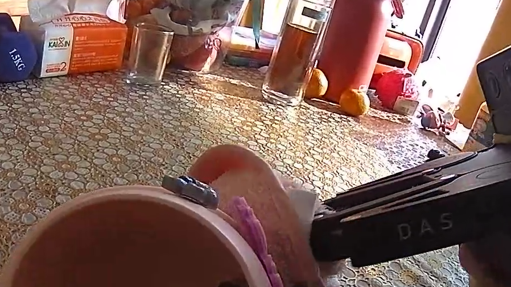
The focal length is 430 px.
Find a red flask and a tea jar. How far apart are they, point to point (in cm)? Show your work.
Red flask: at (354, 24), depth: about 65.4 cm
Tea jar: at (299, 52), depth: about 58.4 cm
Offset in the image plane: about 12.7 cm
Depth offset = 65.4 - 58.4 = 7.0 cm
Straight-line distance = sqrt(offset in the image plane^2 + depth offset^2) = sqrt(12.7^2 + 7.0^2) = 14.5 cm
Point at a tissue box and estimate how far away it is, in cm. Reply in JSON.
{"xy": [84, 41], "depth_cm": 48.9}
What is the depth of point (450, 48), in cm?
280.9
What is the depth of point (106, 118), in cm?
42.7
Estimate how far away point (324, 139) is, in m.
0.543
